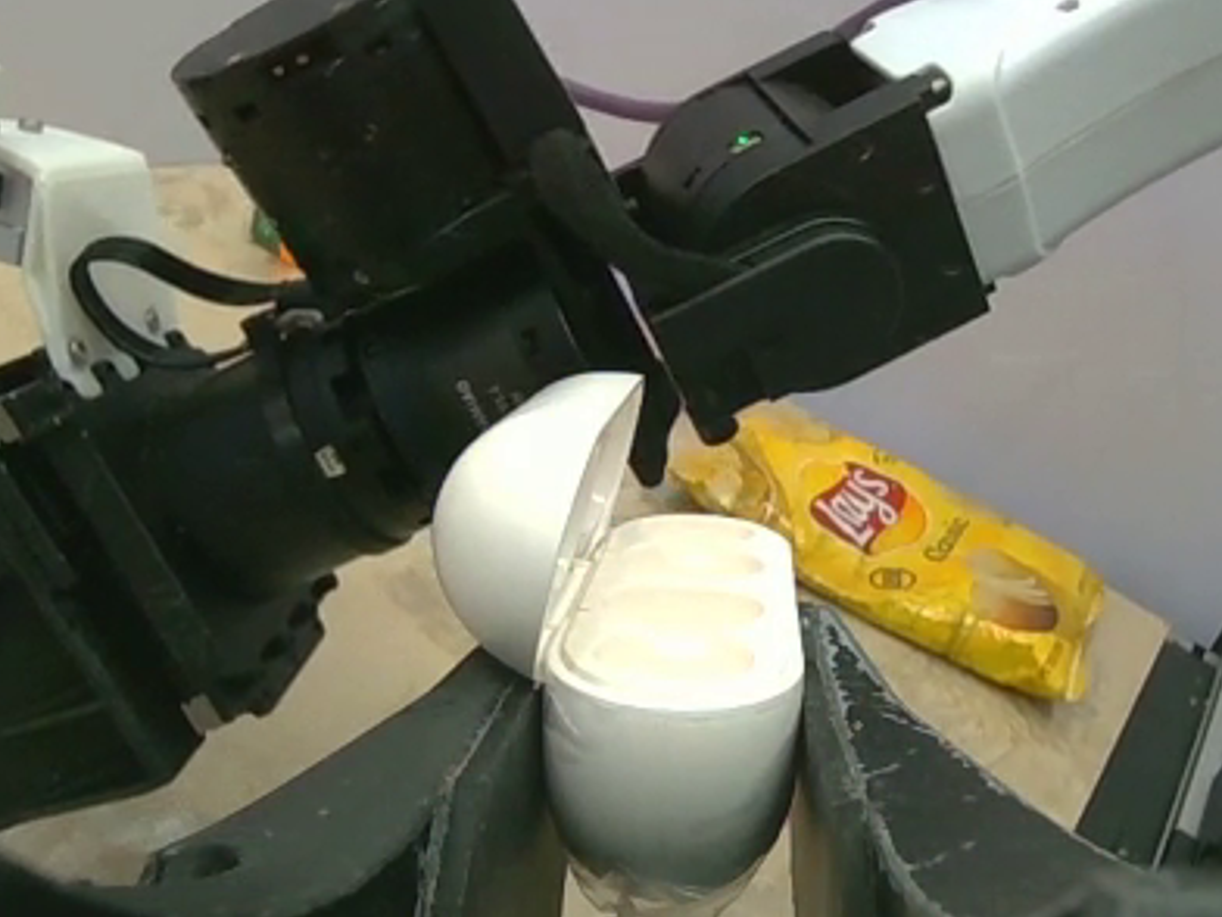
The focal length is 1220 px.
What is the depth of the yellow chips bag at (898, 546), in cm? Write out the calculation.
True span ≈ 22.6 cm
Endpoints: (708, 446), (1083, 644)
Span in the image = √((1083 - 708)² + (644 - 446)²) = 424 px
Depth = focal length × true span / span in the image = 1220 × 22.6 / 424 = 65.0 cm
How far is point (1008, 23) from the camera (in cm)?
27.3
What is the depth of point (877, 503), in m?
0.706
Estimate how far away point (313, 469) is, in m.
0.270
